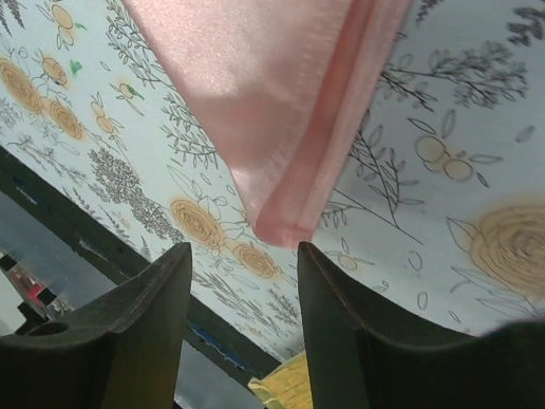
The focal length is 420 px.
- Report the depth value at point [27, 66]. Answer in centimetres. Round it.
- 23 centimeters
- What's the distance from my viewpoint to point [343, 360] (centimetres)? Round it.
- 8 centimeters
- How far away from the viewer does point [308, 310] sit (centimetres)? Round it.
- 12 centimeters
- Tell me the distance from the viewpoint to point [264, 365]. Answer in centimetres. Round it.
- 35 centimeters
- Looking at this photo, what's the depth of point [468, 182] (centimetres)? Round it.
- 13 centimeters
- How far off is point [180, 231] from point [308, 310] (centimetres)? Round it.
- 16 centimeters
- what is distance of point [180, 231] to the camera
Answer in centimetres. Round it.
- 27 centimeters
